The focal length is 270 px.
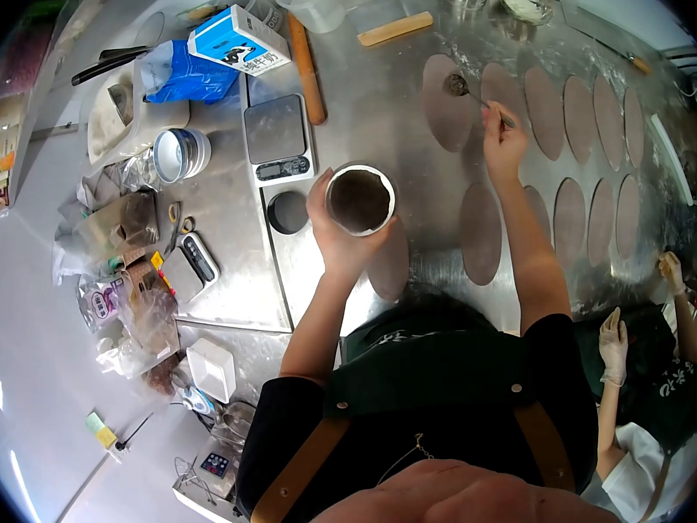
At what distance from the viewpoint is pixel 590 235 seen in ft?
1.33

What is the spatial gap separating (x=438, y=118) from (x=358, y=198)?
9.13 inches

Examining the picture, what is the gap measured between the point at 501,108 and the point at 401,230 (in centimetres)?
29.7

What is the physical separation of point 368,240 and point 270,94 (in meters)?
0.41

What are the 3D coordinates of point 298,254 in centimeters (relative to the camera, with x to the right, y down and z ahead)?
(-11.1, -1.5, 58.9)

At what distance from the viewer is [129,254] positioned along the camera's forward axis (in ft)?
2.07

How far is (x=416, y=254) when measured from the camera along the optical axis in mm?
526

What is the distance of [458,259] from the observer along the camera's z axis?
50.8cm

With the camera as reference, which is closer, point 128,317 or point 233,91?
point 233,91

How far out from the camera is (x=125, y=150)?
0.52m

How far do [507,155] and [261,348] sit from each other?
733 millimetres

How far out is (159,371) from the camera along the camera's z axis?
0.72 metres

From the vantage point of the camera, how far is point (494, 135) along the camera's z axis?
0.30 m

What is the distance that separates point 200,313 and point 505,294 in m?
0.83

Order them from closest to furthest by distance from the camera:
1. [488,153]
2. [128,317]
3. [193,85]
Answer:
[488,153] < [193,85] < [128,317]

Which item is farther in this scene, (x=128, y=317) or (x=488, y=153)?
(x=128, y=317)

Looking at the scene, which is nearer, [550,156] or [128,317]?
[550,156]

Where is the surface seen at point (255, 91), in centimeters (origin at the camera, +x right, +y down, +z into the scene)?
(-20.3, -37.0, 47.2)

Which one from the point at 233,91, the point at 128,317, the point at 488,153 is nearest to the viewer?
the point at 488,153

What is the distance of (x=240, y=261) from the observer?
2.021ft

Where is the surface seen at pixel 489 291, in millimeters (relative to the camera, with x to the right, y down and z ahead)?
(299, 62, 511)

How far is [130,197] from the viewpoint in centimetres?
54.2

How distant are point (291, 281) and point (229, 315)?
0.803 ft
